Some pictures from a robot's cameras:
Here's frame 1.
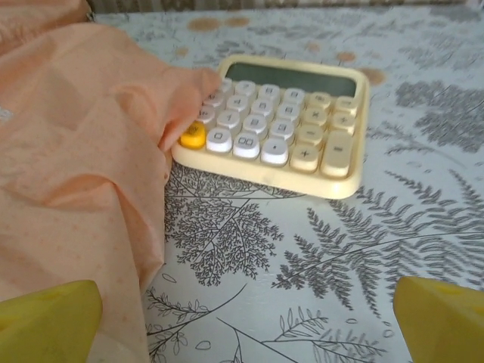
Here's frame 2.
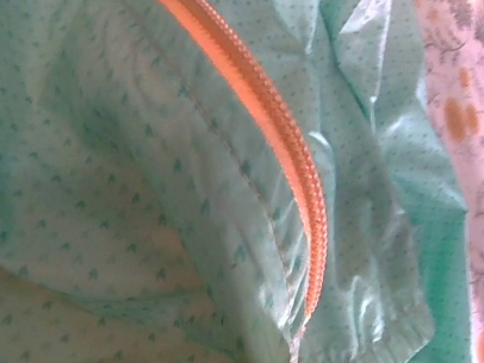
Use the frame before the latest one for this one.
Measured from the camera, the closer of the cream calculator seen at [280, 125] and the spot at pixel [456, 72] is the cream calculator seen at [280, 125].
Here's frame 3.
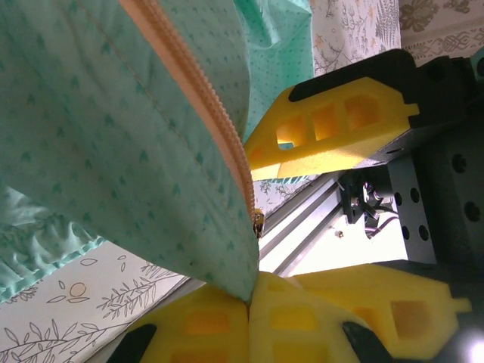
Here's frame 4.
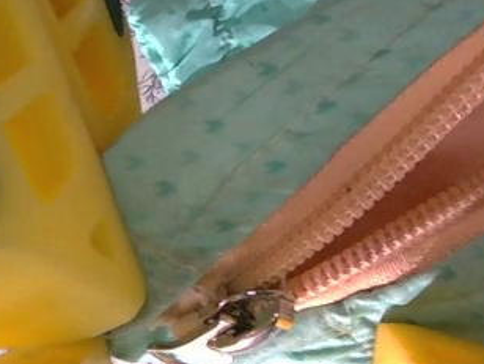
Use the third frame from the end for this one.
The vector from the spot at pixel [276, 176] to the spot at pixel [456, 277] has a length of 21.4 centimetres.
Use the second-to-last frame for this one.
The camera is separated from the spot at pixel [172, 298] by 19.1 centimetres.
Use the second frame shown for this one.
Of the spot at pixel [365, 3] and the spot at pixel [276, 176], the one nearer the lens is the spot at pixel [276, 176].
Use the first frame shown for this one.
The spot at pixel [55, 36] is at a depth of 27.0 centimetres.
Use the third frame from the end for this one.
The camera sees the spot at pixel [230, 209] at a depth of 9.1 centimetres.
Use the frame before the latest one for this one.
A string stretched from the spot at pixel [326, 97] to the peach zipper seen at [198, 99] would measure 4.8 centimetres.
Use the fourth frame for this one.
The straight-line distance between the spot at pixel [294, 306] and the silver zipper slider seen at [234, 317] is 0.8 centimetres.
